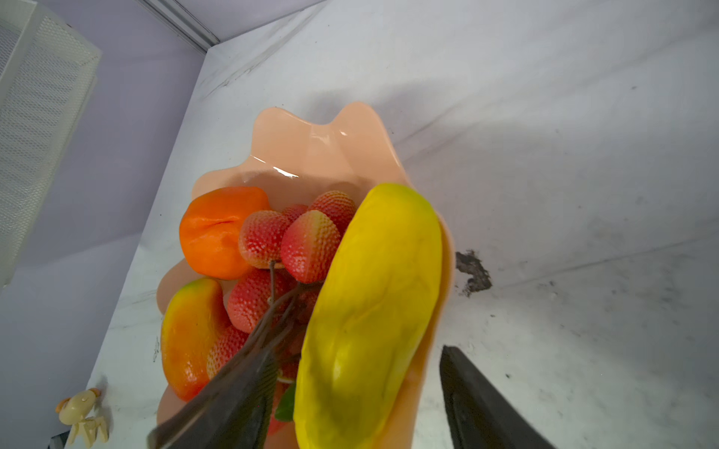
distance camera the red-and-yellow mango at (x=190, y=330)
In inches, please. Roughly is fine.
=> 7
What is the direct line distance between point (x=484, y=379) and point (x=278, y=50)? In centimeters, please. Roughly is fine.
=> 41
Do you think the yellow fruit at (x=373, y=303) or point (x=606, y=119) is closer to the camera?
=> yellow fruit at (x=373, y=303)
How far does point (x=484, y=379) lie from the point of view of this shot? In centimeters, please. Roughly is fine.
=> 7
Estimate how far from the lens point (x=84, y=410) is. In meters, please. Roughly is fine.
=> 0.35
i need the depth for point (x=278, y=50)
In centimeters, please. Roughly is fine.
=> 36
